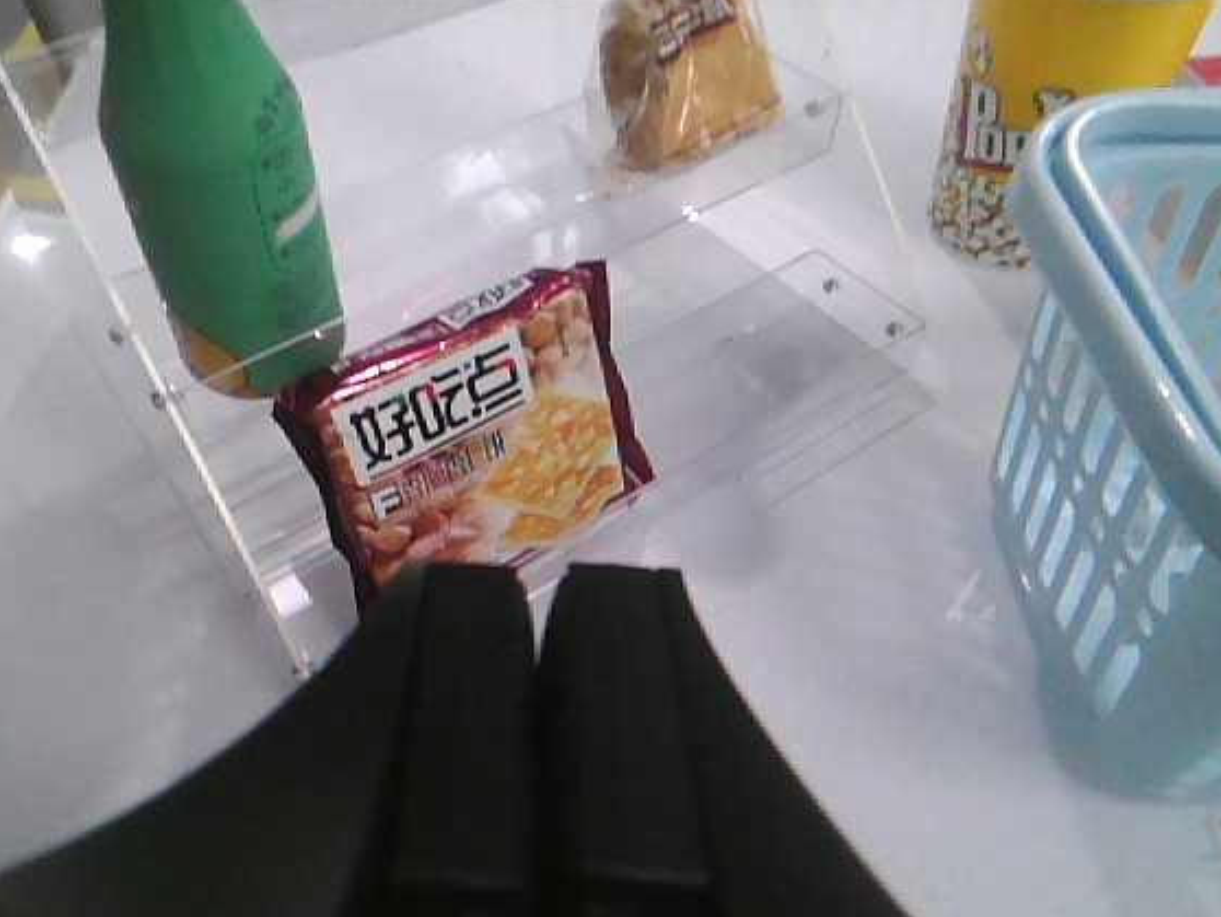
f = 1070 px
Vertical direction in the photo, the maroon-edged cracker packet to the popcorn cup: up.
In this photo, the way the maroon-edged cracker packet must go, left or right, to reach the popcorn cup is right.
